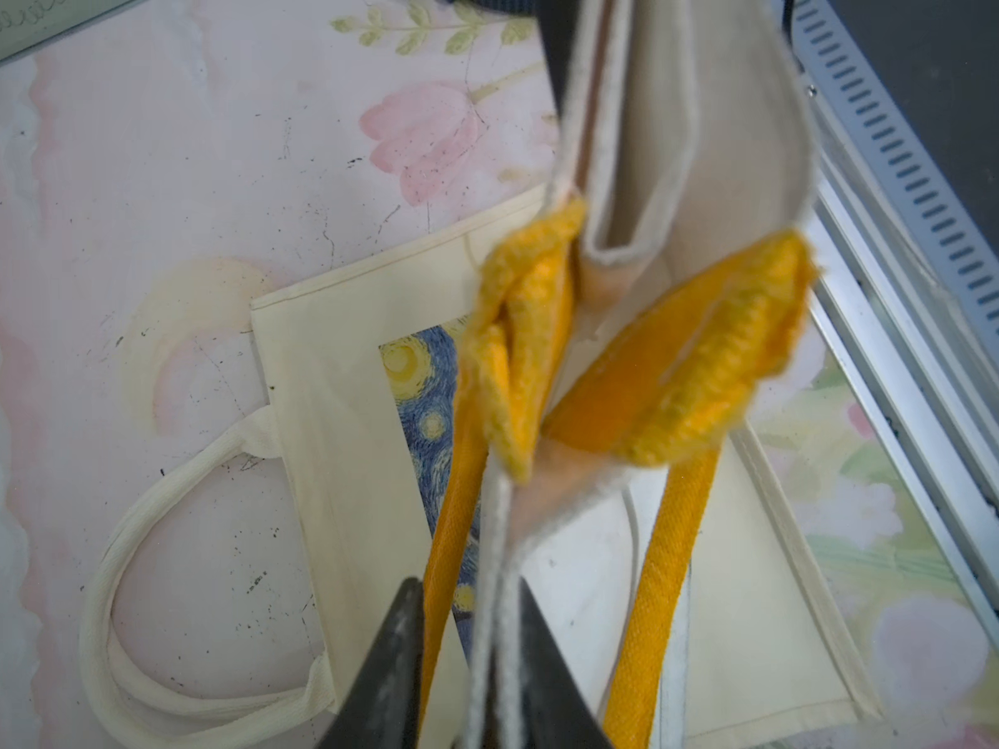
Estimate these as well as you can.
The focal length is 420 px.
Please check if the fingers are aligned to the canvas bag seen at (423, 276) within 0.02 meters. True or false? False
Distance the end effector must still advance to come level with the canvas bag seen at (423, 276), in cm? I'd say 26.7 centimeters.
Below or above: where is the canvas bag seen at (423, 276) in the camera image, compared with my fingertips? The canvas bag seen at (423, 276) appears above the fingertips in the camera image.
